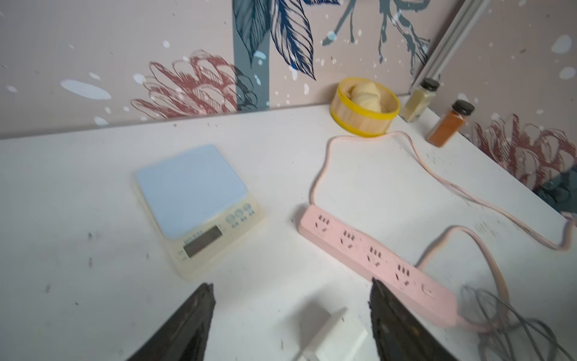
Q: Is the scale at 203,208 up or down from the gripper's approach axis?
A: down
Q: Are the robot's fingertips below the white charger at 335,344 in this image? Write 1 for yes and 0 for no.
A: 0
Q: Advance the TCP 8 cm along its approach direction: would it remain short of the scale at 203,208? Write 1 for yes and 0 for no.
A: 1
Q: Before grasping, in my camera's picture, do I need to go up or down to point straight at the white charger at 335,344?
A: down
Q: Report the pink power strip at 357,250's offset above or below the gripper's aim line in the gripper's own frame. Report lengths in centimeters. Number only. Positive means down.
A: 13.6
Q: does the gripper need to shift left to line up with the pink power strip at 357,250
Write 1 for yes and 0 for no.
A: 0
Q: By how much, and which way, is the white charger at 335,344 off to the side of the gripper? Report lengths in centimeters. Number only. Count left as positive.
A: -4.8
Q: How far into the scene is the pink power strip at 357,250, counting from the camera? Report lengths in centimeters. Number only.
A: 29.6
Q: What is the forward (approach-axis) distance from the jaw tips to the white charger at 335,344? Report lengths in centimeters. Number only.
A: 4.7
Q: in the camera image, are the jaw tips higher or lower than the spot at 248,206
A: lower
